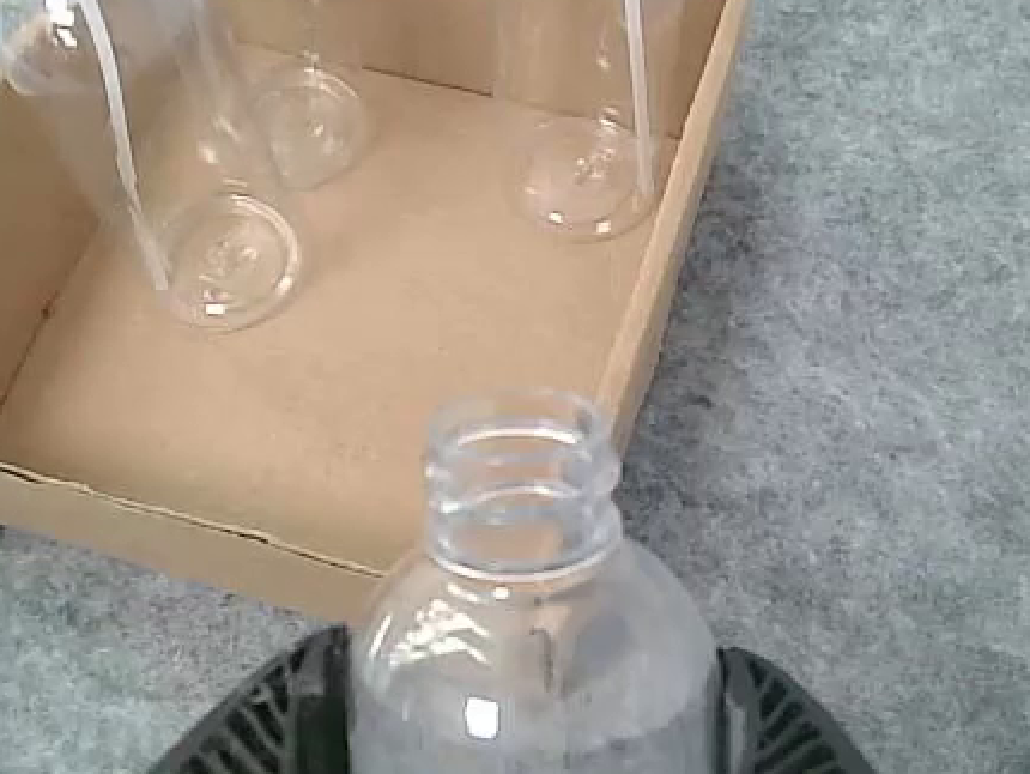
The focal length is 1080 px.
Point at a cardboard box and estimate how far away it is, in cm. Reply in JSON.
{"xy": [1, 363], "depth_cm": 27.0}
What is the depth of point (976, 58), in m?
0.317
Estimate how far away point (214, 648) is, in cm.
24.7
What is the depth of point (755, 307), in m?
0.282
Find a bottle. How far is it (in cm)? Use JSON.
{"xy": [532, 662], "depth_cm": 12.0}
